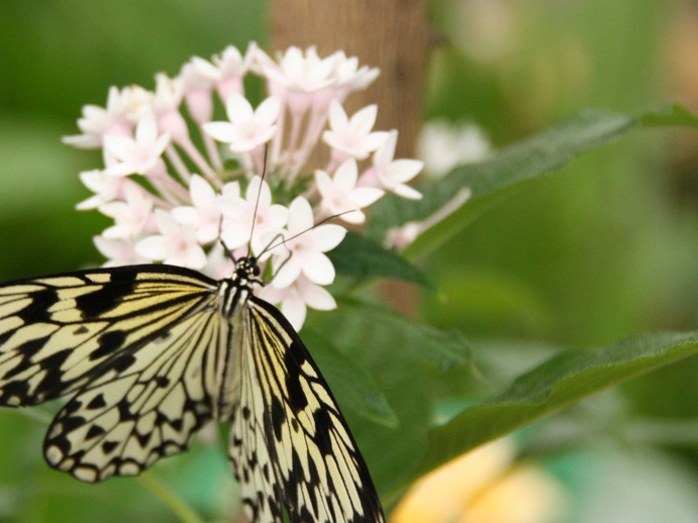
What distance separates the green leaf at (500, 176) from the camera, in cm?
33.8
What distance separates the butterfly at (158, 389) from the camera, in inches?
12.7
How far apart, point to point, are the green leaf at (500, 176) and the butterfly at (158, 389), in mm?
85
